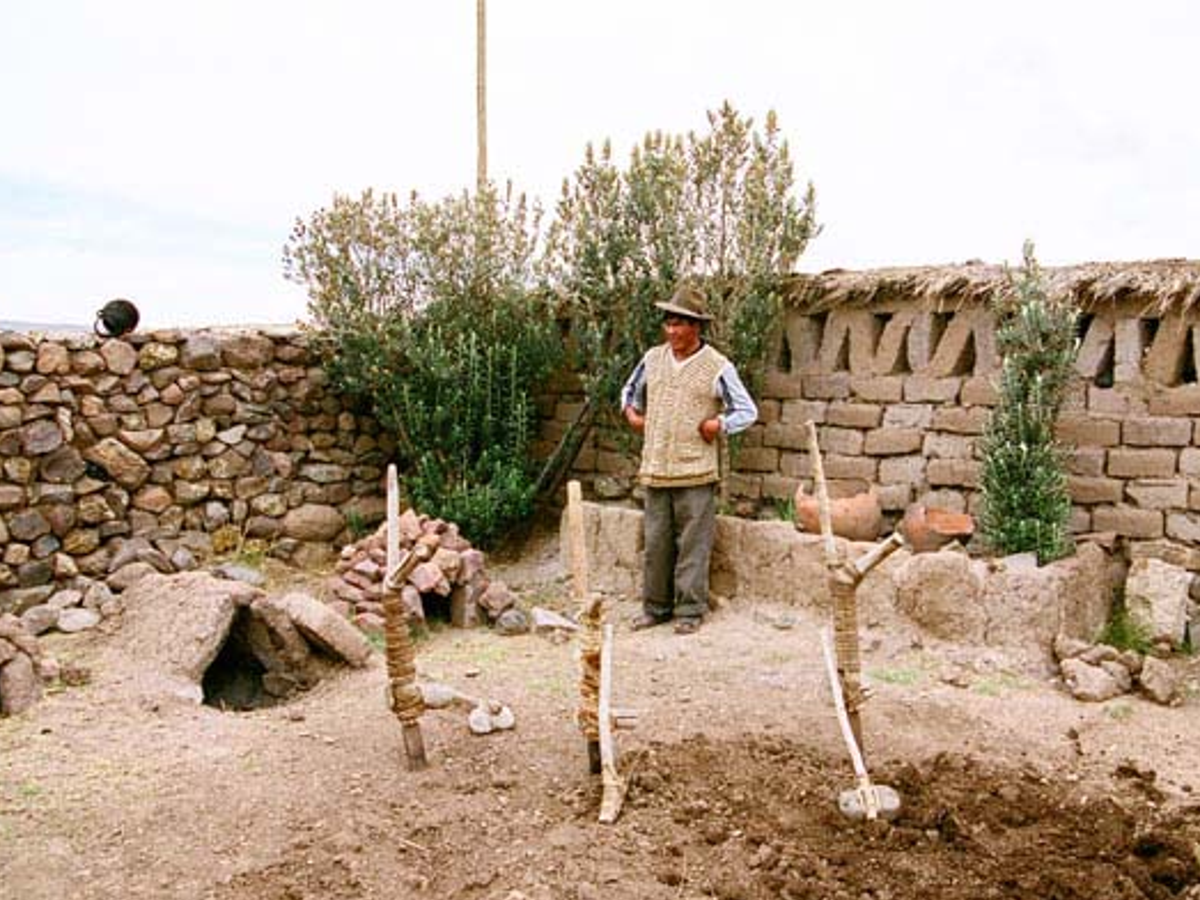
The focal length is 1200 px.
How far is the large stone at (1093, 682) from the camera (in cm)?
611.7
